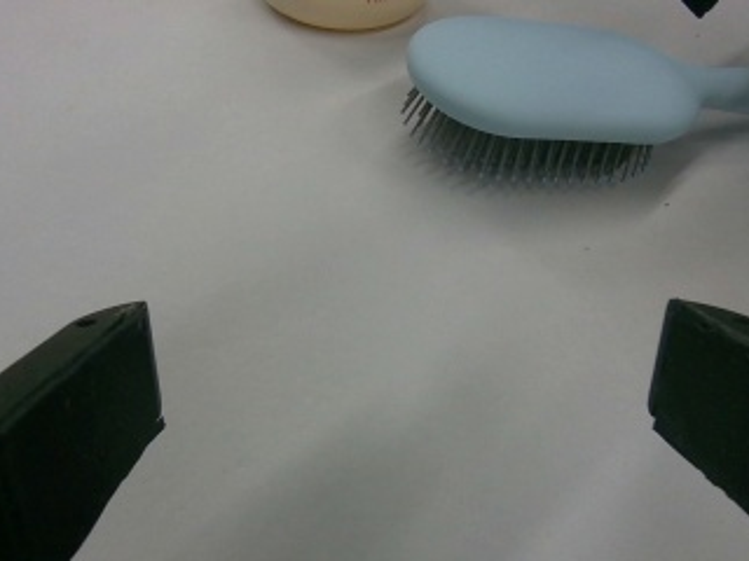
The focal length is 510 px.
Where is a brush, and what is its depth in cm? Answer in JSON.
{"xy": [546, 101], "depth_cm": 18.6}
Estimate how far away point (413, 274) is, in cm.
17.8
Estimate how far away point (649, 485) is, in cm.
14.0
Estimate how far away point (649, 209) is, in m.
0.21
